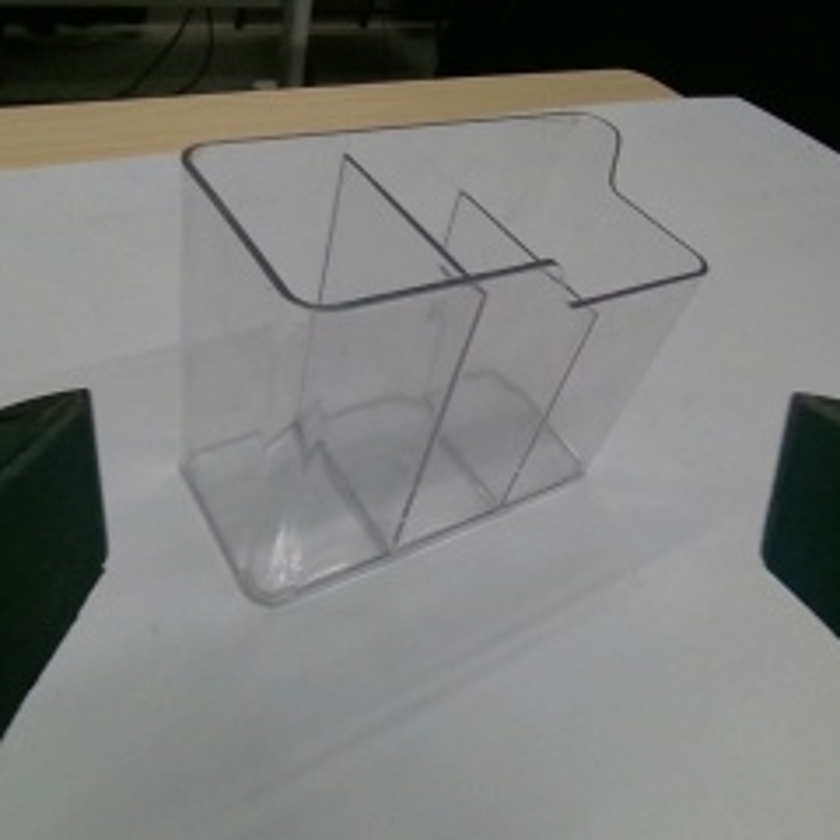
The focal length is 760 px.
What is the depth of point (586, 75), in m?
0.60
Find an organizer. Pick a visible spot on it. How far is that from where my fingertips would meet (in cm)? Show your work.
Where the fingertips would meet: pixel (452, 433), depth ≈ 11.2 cm
Organizer: pixel (439, 288), depth ≈ 14.6 cm
Forward = object depth − fingertip depth = 14.6 − 11.2 = 3.4 cm
Right of the fingertips ≈ 0.0 cm
Down from the fingertips ≈ -2.7 cm
Straight-line distance = √(forward² + right² + down²) = √(3.4² + 0.0² + (-2.7)²) = 4.3 cm
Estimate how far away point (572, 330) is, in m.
0.18
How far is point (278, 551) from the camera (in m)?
0.19
